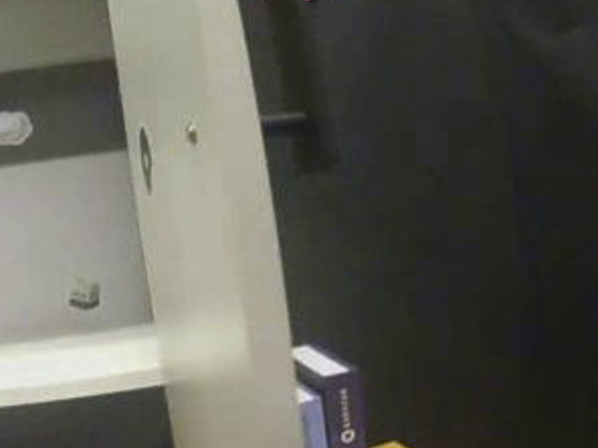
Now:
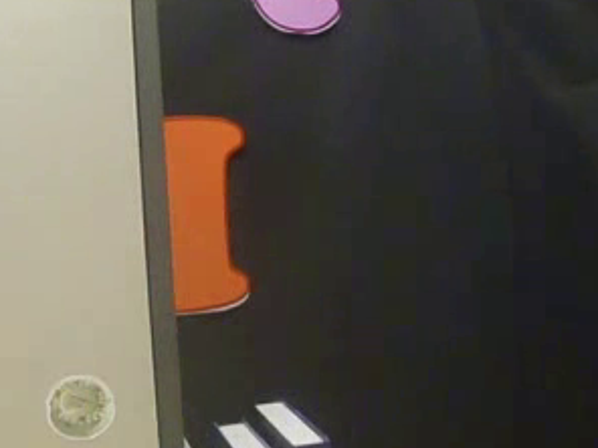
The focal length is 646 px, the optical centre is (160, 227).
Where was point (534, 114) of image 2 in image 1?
[521, 63]
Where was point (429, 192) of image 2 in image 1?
[428, 145]
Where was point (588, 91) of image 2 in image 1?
[571, 37]
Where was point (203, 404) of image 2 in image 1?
hidden
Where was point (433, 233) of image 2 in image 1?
[436, 183]
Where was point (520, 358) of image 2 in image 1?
[533, 301]
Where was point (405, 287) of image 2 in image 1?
[414, 237]
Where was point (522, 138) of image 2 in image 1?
[512, 88]
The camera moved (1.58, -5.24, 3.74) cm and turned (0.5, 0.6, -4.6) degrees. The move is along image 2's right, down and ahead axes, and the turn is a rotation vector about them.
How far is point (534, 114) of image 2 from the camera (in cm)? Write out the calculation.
Match in image 1: (521, 63)
Lens distortion: too large to triangulate
Depth ~ 103.7 cm
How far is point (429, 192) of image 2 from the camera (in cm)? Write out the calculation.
Match in image 1: (428, 145)
Lens distortion: too large to triangulate
Depth ~ 107.2 cm
